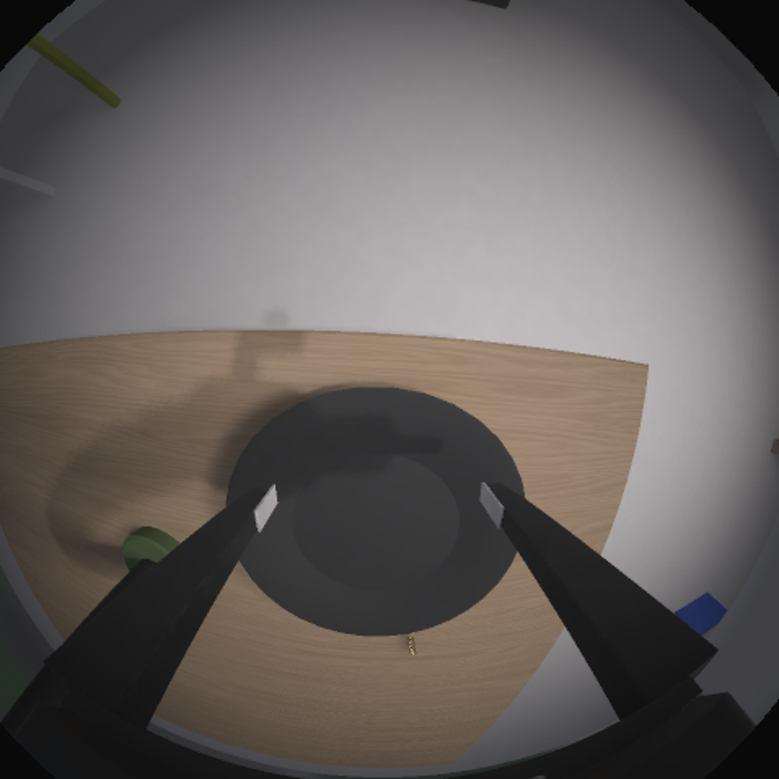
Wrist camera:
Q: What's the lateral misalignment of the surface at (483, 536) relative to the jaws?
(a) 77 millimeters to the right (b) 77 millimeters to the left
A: (a)
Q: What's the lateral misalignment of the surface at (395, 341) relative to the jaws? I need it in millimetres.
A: 11 millimeters to the right
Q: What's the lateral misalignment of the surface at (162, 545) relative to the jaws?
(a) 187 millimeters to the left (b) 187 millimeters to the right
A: (a)
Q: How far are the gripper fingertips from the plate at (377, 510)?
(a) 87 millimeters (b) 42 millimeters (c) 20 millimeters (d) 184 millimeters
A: (a)
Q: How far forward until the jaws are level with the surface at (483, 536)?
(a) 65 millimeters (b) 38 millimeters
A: (a)
